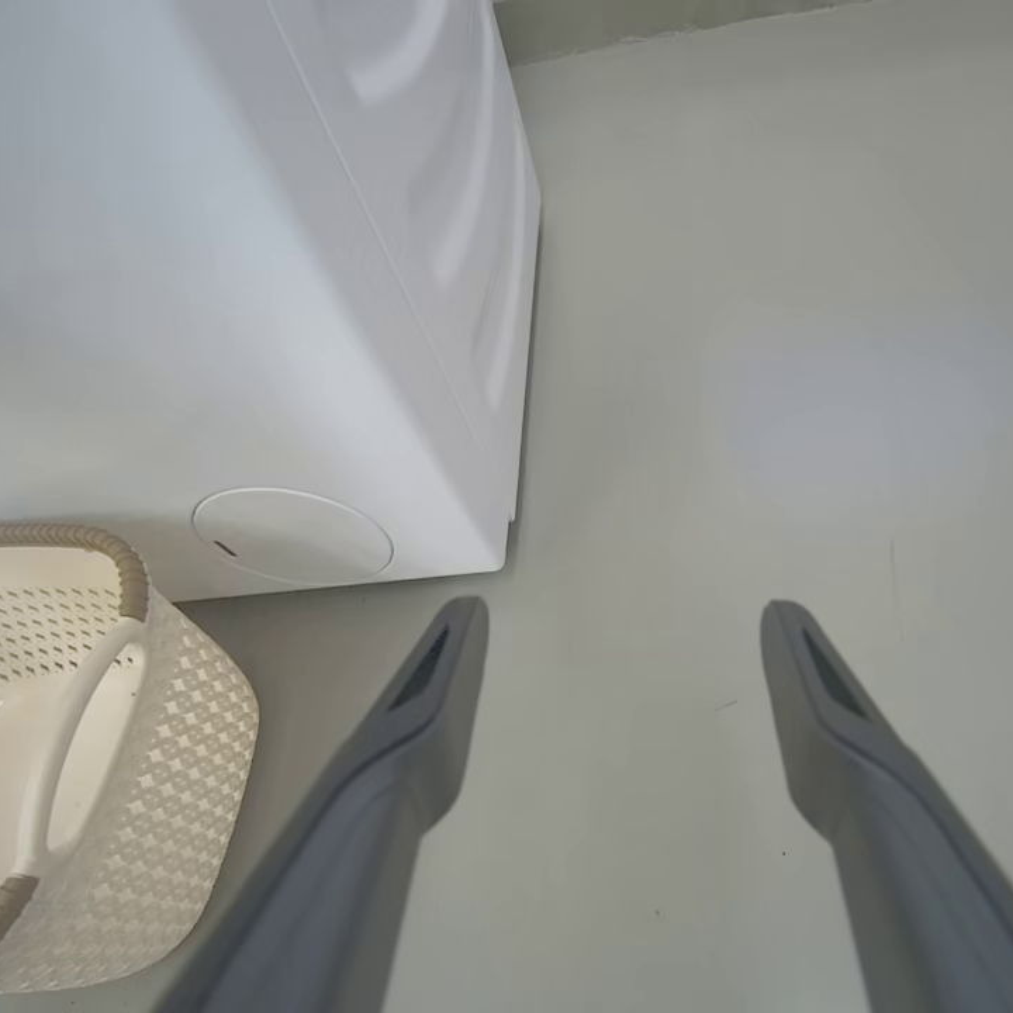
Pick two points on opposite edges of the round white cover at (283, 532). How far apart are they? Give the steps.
Actual size ≈ 10.6 cm
Edge pixels: (200, 503), (384, 569)
Size in the image = √((384 - 200)² + (569 - 503)²) = 195 px
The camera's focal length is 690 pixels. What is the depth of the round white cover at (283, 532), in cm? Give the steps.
Depth = focal length × actual size / size in the image = 690 × 10.6 / 195 = 37.5 cm
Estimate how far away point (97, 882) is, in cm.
29.0
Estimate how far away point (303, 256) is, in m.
0.240
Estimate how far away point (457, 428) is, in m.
0.364
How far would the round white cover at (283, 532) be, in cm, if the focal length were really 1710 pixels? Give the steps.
Depth = focal length × actual size / size in the image = 1710 × 10.6 / 195 = 93.0 cm
